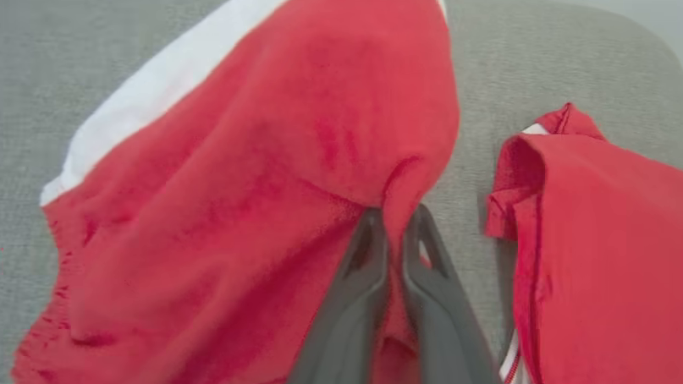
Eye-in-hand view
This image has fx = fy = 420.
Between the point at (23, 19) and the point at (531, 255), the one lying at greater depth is the point at (23, 19).
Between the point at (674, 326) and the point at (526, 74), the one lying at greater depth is the point at (526, 74).
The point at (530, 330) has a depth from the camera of 0.185 meters.
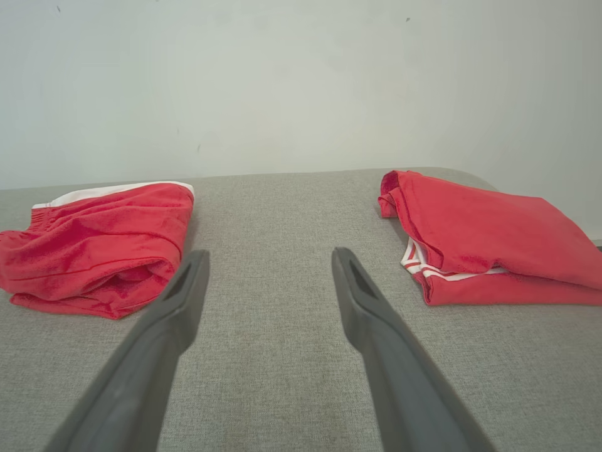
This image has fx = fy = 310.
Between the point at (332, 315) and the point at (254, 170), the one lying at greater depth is the point at (254, 170).
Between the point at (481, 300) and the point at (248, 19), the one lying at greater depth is the point at (248, 19).
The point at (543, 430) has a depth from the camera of 0.174 meters.
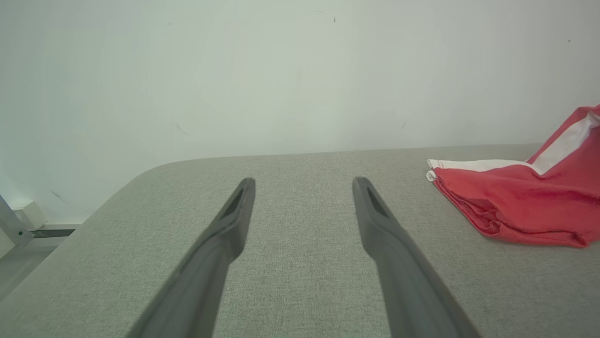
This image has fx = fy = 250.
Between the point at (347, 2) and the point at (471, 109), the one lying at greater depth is the point at (471, 109).
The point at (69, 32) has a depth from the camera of 0.538 meters.
